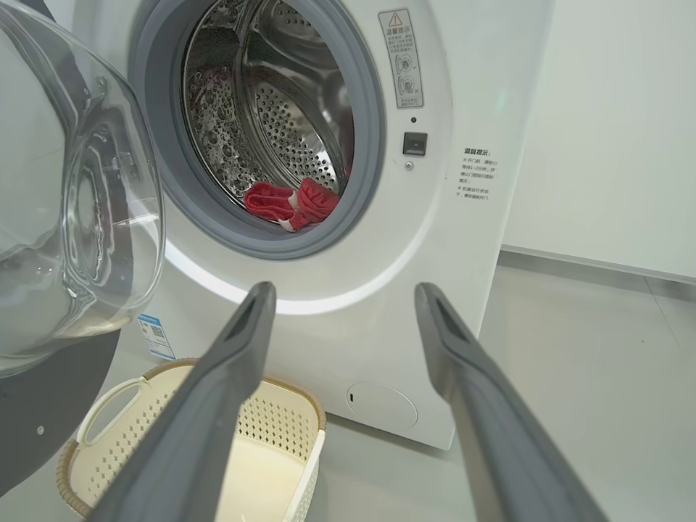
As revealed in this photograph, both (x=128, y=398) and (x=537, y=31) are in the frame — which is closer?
(x=537, y=31)

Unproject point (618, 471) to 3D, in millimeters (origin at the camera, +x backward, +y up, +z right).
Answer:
(-505, -298, 382)

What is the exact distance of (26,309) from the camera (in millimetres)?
204

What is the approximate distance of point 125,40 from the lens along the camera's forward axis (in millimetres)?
363

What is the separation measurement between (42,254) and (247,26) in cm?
59.2

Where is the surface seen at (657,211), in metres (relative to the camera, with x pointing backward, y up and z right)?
(-0.767, 0.105, 0.655)

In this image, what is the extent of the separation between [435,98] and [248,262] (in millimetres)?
299

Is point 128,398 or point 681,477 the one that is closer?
point 681,477

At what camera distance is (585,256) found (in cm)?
87.2

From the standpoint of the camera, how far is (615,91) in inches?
27.00

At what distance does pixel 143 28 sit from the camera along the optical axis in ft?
1.138

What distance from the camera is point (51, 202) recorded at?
0.214 m

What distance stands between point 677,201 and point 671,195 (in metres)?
0.020

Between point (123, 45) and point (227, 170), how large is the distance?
0.301 meters

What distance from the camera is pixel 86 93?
0.246 meters

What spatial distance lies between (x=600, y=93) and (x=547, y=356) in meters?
0.519

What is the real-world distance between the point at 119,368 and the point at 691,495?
0.927 m

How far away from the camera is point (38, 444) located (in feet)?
0.794

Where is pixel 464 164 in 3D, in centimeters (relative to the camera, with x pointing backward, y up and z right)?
(-30.1, 8.1, 9.6)

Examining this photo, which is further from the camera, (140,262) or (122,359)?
(122,359)

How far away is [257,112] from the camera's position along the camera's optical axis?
713 mm

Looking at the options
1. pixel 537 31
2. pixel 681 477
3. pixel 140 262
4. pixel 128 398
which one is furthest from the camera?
pixel 128 398

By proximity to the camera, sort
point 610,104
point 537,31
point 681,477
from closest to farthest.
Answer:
point 537,31
point 681,477
point 610,104
